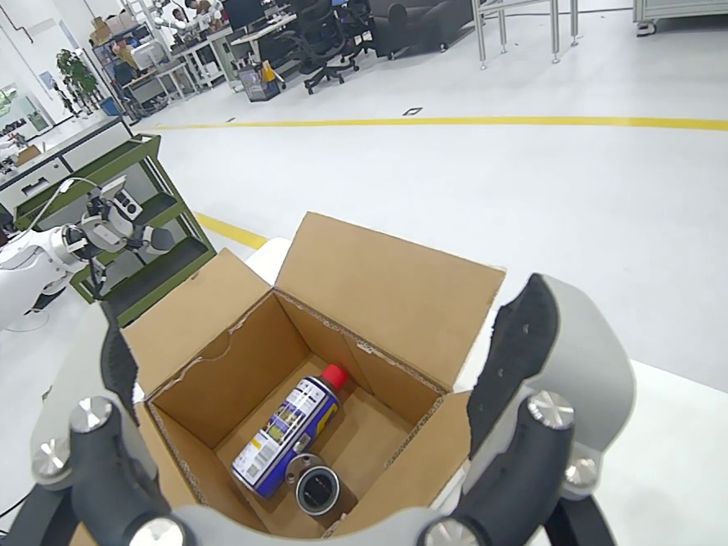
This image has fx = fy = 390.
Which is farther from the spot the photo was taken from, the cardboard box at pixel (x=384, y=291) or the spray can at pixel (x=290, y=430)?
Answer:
The spray can sits farther back.
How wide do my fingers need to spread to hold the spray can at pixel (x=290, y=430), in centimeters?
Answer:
My estimate is 6.4 cm.
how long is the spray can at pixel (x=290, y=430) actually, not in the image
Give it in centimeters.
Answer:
I'd put the spray can at pixel (x=290, y=430) at 19.3 cm.
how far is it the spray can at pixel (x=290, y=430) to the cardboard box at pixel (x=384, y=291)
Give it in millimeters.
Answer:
Roughly 220 mm in a straight line.
